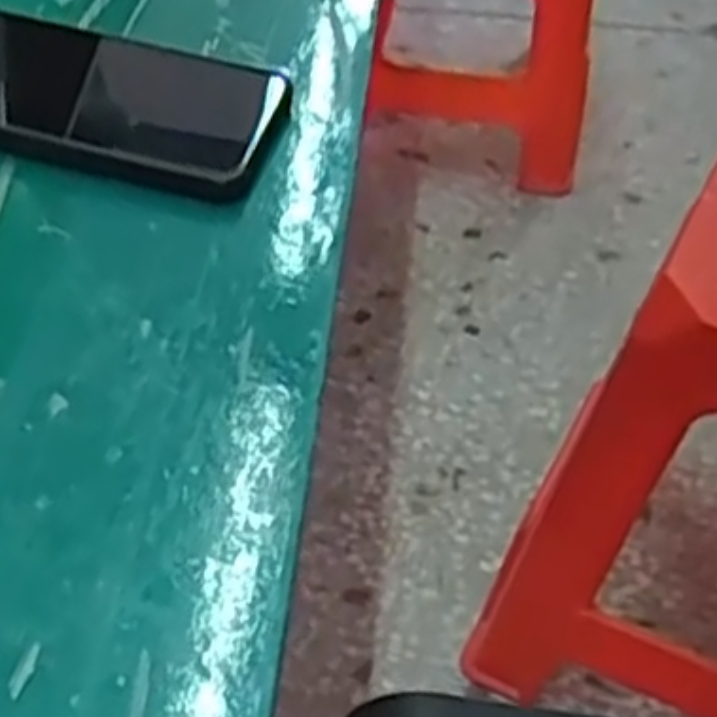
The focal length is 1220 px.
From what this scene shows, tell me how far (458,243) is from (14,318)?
127.6 centimetres

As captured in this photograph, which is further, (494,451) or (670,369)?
(494,451)

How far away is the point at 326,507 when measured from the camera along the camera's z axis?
1.294 m

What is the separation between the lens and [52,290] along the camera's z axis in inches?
16.63

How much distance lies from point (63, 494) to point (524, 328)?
1.192 metres

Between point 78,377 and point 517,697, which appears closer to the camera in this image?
point 78,377

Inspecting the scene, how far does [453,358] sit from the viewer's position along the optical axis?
1490 mm

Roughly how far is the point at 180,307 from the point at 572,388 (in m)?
1.062

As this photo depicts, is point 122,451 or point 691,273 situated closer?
point 122,451

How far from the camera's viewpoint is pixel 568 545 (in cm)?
102.0

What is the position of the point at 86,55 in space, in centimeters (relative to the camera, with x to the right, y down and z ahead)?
(-11.6, -12.9, 52.0)

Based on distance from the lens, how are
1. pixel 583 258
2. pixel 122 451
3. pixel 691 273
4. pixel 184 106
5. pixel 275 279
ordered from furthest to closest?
1. pixel 583 258
2. pixel 691 273
3. pixel 184 106
4. pixel 275 279
5. pixel 122 451

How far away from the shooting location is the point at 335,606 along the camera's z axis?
122.7 centimetres

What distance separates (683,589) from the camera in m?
1.261

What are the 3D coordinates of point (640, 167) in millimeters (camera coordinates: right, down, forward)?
(386, -262, 1764)

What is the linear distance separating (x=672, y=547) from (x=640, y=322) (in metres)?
0.493

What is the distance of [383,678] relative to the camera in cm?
116.1

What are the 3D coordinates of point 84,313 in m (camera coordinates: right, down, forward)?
(-0.095, -0.016, 0.417)

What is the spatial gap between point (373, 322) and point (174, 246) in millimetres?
1059

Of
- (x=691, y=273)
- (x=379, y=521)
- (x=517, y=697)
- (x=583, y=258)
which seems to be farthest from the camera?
(x=583, y=258)

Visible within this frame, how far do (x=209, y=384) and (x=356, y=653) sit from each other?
828 mm

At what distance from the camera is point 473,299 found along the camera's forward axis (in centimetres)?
155.8

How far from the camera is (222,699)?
0.319m
